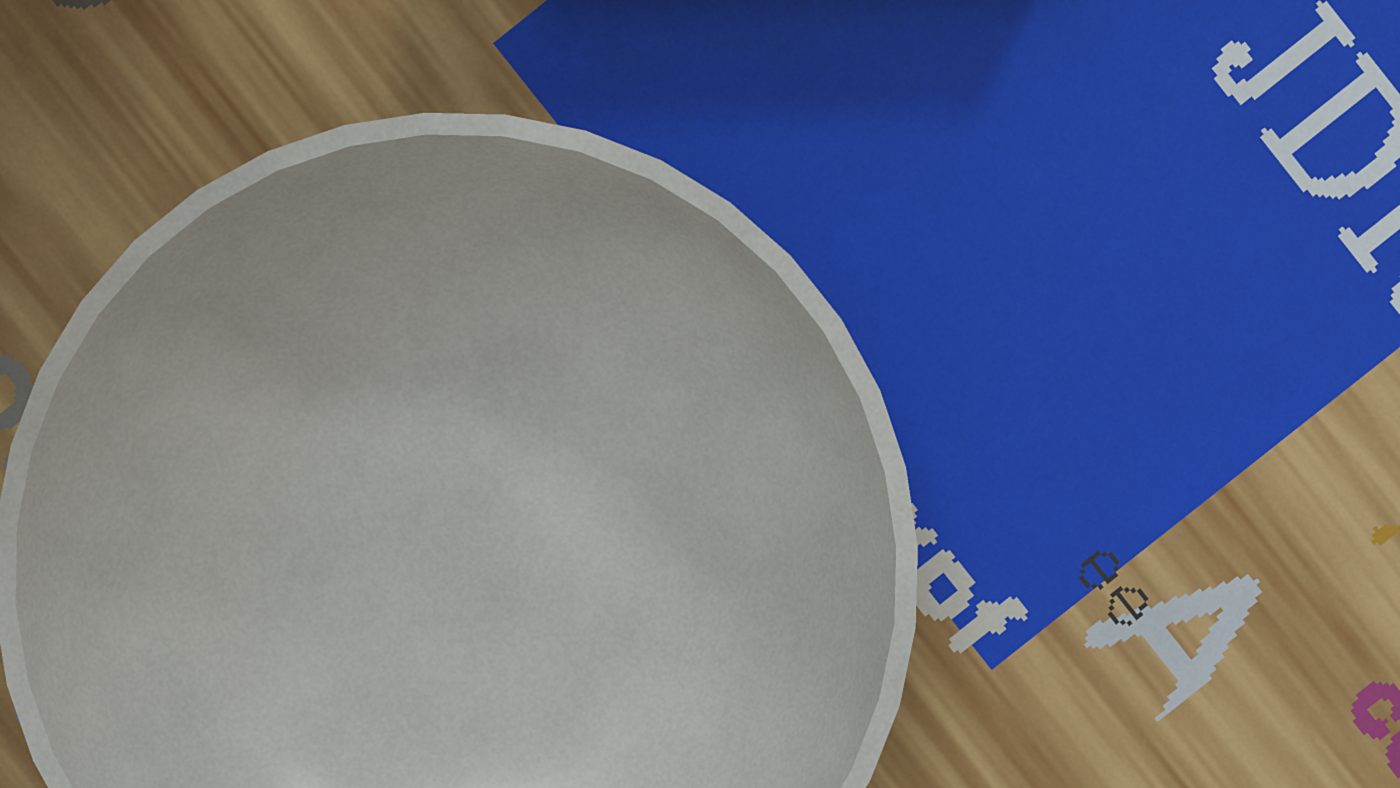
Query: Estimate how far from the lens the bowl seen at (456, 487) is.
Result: roughly 38.8 cm
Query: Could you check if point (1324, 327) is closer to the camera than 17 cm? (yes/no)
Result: no
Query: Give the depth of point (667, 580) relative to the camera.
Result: roughly 38.8 cm
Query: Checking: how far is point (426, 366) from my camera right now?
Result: roughly 38.8 cm
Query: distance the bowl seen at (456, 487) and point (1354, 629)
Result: roughly 13.9 cm
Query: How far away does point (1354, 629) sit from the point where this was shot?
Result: roughly 39.3 cm
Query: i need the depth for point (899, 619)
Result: roughly 35.7 cm
